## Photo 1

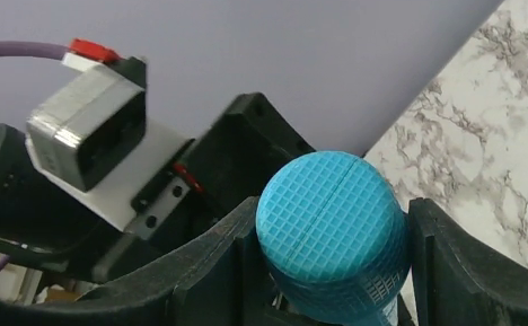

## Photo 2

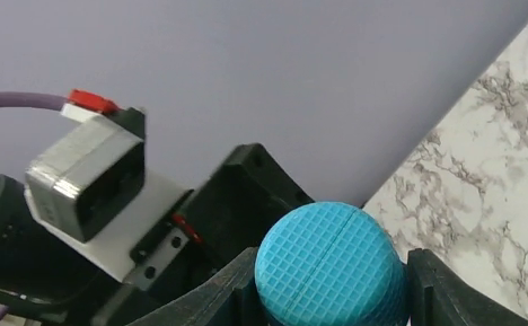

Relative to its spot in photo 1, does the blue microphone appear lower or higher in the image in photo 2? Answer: Lower.
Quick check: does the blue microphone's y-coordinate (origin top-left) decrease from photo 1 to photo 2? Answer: No.
